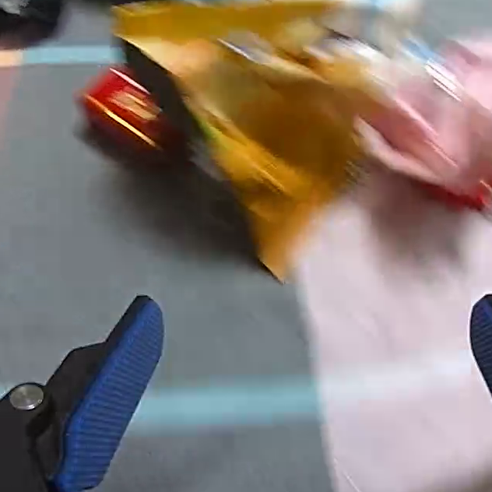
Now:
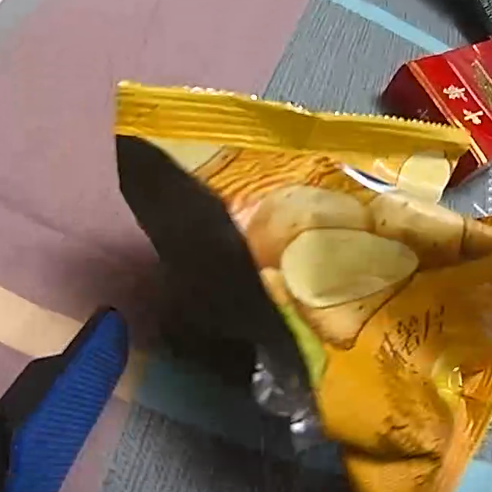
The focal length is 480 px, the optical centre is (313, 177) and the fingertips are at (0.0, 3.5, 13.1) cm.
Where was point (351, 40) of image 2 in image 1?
[55, 91]
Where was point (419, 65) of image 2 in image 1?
[91, 93]
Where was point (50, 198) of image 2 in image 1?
out of view
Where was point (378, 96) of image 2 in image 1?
[83, 129]
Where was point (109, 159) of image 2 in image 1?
out of view
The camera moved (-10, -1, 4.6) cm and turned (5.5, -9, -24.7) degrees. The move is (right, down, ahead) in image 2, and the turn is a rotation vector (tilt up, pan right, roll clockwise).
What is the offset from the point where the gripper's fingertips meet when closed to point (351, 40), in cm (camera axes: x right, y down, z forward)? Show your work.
In image 1: (55, 91)
Lens distortion: too large to triangulate
Depth by eye ≈ 22.8 cm
Right of the camera ≈ 1.8 cm
Down from the camera ≈ -6.7 cm
Offset = (right, down, depth) − fingertips = (1.8, -6.7, 22.8) − (0.0, 3.5, 13.1) = (1.8, -10.2, 9.7) cm
If I closed now, would that point be between the fingertips? no
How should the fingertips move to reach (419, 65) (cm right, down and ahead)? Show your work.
In image 1: (91, 93)
Lens distortion: too large to triangulate
Depth by eye ≈ 20.2 cm
Right of the camera ≈ 4.6 cm
Down from the camera ≈ -4.9 cm
Offset = (right, down, depth) − fingertips = (4.6, -4.9, 20.2) − (0.0, 3.5, 13.1) = (4.6, -8.4, 7.1) cm
If I closed now, would that point be between the fingertips? no
